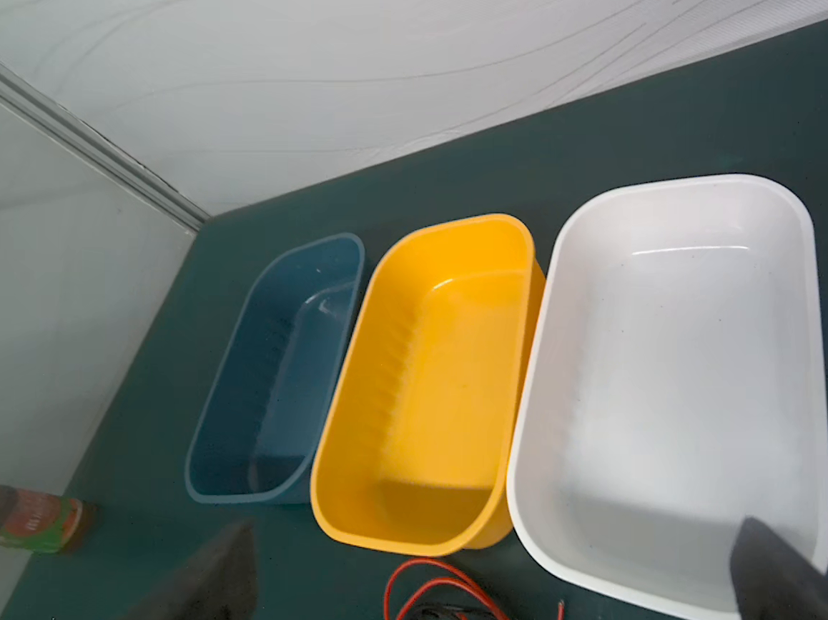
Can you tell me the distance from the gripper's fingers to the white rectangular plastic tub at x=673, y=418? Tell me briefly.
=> About 26.8 cm from the white rectangular plastic tub.
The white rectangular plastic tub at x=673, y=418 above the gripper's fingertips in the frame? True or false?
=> True.
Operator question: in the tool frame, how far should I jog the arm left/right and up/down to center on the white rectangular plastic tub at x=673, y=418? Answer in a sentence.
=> Go 12.8 cm to the right and 13.7 cm down.
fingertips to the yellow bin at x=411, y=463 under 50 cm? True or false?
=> true
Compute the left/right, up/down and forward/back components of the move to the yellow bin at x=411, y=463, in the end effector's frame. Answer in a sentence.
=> The TCP reaches the yellow bin at x=411, y=463 after a tool-frame translation of 6.2 cm to the left, 22.3 cm down and 23.5 cm forward.
